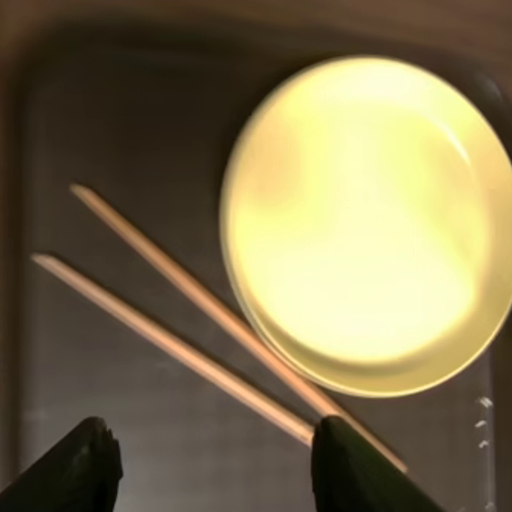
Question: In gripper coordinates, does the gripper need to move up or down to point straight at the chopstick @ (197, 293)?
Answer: down

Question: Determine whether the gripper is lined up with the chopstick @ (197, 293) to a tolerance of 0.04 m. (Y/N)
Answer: N

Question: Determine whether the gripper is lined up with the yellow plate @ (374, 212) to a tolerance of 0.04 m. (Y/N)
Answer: N

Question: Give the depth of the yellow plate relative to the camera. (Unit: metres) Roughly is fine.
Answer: 0.28

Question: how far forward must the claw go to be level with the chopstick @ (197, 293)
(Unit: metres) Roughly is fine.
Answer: 0.16

